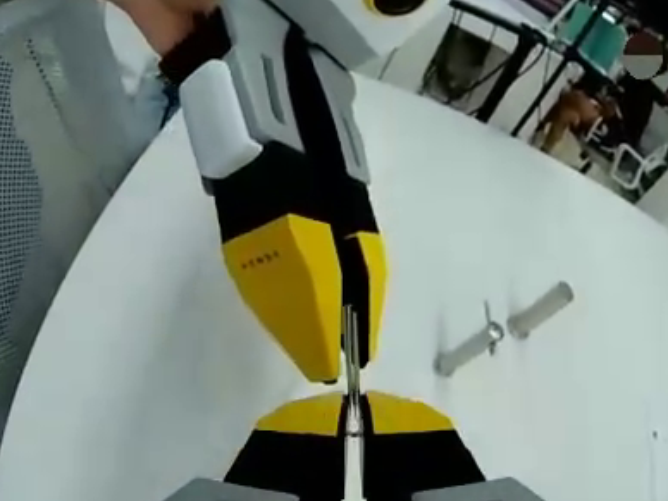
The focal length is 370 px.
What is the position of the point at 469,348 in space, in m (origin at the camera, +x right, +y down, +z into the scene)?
(0.086, 0.064, 0.217)

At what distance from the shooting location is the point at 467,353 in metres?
0.220

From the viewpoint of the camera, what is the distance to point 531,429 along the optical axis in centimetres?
23.5

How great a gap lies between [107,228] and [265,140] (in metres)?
0.203

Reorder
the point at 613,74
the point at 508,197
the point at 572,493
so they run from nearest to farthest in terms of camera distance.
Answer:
the point at 572,493 → the point at 508,197 → the point at 613,74

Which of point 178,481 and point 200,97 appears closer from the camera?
point 200,97

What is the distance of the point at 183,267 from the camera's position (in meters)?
0.235

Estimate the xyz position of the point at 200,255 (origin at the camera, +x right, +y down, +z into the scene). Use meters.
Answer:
(-0.094, 0.004, 0.245)

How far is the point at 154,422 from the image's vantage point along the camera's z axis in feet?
0.563

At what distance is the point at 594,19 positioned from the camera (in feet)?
3.539

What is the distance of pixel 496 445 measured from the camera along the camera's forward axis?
0.725 feet

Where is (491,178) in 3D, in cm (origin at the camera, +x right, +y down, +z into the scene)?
(20.1, -9.0, 42.7)

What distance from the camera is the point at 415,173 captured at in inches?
14.94

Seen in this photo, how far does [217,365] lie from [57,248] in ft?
0.610

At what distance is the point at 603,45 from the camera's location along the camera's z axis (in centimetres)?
112.8

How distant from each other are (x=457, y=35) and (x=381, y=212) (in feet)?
6.599

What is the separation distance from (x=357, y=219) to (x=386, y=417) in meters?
0.070

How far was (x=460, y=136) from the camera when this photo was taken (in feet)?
1.527

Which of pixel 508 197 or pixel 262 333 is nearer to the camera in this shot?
pixel 262 333

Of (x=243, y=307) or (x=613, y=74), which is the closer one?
(x=243, y=307)

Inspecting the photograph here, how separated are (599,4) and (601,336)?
1.688 m

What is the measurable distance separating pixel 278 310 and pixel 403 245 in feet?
0.721

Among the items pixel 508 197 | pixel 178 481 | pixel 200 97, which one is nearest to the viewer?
pixel 200 97
